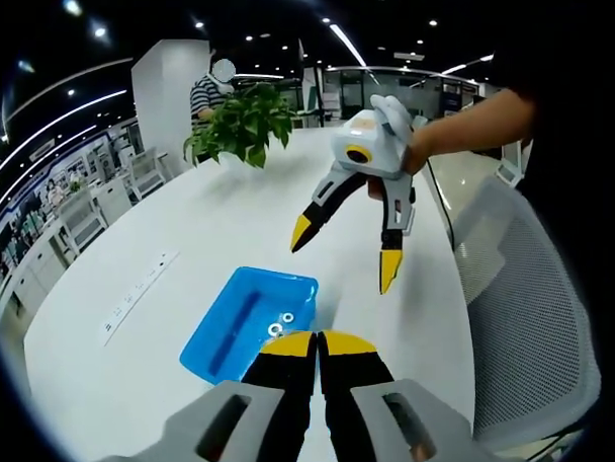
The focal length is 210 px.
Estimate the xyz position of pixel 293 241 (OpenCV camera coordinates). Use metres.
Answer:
(-0.018, 0.014, 0.275)

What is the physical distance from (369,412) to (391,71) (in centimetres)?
650.3

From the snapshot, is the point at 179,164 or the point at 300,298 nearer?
the point at 300,298

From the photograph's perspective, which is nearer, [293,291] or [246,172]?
[293,291]

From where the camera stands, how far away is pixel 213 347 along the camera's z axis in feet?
0.757

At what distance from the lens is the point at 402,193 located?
0.220 metres

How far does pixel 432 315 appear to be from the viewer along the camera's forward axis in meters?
0.247

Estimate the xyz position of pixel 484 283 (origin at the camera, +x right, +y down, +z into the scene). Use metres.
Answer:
(0.304, 0.089, 0.268)

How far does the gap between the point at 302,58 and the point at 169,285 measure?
2009 millimetres

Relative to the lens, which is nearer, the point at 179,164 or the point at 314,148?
the point at 314,148

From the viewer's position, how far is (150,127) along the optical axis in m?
2.238

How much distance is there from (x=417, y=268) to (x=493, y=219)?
0.601ft

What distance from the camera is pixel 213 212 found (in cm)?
57.4

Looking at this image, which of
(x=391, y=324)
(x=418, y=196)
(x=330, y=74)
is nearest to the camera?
(x=391, y=324)

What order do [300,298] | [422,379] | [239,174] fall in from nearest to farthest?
[422,379]
[300,298]
[239,174]

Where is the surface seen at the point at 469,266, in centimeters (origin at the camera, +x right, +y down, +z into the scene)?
(31.1, 6.8, 32.1)

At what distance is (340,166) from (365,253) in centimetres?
17.9

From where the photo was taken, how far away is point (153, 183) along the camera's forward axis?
2.132 metres

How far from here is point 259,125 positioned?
1.918 ft

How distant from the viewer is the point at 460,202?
6.425ft

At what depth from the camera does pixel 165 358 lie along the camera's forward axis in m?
0.223

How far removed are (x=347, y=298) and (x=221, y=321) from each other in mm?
182

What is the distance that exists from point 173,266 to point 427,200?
2.122 feet
